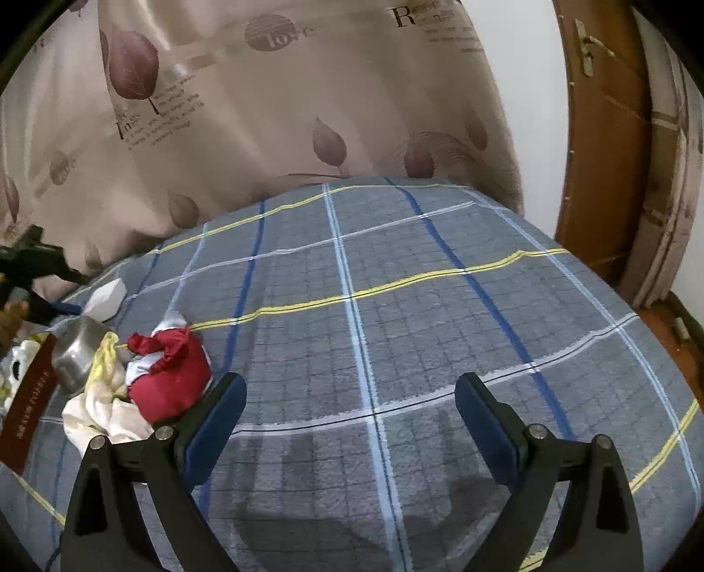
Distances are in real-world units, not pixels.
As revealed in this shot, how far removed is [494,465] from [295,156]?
0.431 meters

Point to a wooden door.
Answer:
(603, 132)

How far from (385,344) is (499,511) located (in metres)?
0.122

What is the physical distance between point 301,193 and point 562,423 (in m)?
0.401

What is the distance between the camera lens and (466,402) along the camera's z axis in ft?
0.308

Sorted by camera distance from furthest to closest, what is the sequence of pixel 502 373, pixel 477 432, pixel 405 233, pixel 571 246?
1. pixel 571 246
2. pixel 405 233
3. pixel 502 373
4. pixel 477 432

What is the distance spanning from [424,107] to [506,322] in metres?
0.367

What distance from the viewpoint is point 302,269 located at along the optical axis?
0.258 m

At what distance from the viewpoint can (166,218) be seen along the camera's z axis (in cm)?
36.3

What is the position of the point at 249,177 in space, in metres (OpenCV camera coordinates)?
(-0.155, -0.188, 0.369)

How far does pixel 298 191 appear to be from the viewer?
15.16 inches

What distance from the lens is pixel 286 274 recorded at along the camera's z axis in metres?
0.257

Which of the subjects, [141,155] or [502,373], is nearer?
[502,373]

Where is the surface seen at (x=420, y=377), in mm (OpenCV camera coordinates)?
(40, 45, 147)

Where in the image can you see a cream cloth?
[104,405]

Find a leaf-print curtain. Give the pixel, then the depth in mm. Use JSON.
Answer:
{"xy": [264, 110], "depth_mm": 309}

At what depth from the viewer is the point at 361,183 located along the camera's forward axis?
1.250ft

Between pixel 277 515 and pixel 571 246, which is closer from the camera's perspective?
pixel 277 515

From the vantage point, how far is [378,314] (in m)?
0.194

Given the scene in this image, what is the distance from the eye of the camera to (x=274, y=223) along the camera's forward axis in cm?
34.0

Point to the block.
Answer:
(106, 299)
